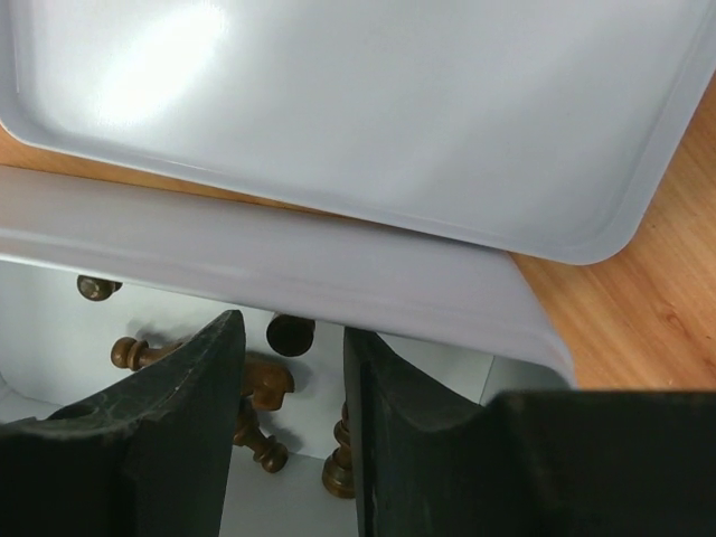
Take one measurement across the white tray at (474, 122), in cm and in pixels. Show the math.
True span ≈ 19.2 cm
Opposite edges: (9, 131), (682, 131)
Apparent span = 682 - 9 = 673 px
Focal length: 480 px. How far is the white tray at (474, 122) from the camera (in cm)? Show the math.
Depth = focal length × true span / apparent span = 480 × 19.2 / 673 = 13.7 cm
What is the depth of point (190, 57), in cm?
13.8
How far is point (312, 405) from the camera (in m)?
0.178
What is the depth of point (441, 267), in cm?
12.5
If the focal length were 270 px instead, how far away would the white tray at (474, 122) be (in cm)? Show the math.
Depth = focal length × true span / apparent span = 270 × 19.2 / 673 = 7.7 cm
